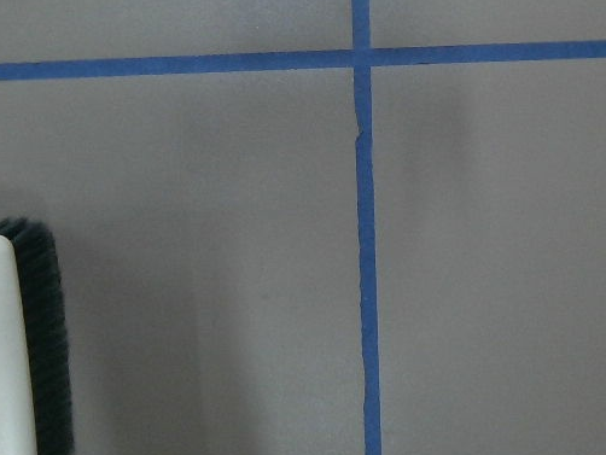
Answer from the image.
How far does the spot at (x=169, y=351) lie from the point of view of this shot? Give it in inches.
About 13.3 inches.
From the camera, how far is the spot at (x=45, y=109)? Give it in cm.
Roughly 33.3 centimeters.
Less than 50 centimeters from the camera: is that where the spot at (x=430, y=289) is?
yep
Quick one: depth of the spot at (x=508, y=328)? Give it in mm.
332 millimeters or so.
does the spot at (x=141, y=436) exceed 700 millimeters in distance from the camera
nope
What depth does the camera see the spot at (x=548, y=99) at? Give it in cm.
32.6 centimeters, roughly.
